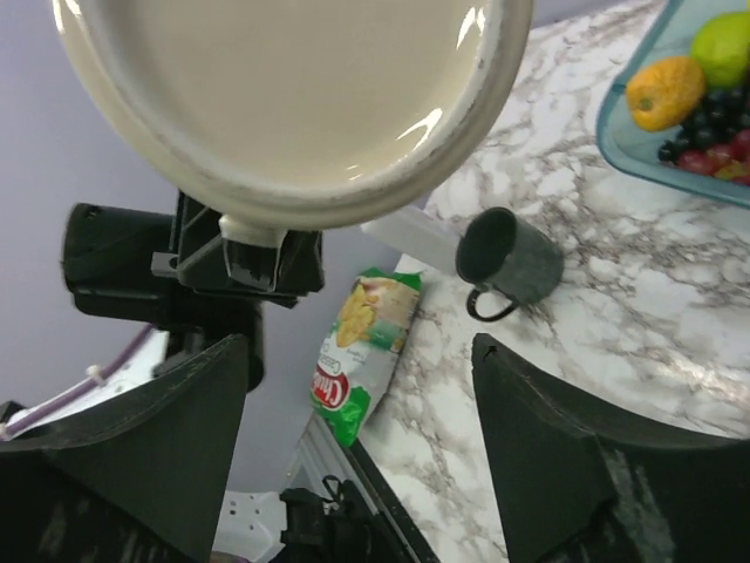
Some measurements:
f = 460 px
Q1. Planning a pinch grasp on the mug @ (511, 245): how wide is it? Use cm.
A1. My estimate is 10.3 centimeters.

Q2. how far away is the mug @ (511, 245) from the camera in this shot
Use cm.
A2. Depth: 46.7 centimeters.

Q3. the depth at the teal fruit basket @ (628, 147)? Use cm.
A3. 42.3 centimeters.

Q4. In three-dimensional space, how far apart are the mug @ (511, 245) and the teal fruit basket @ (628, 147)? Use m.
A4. That's roughly 0.138 meters.

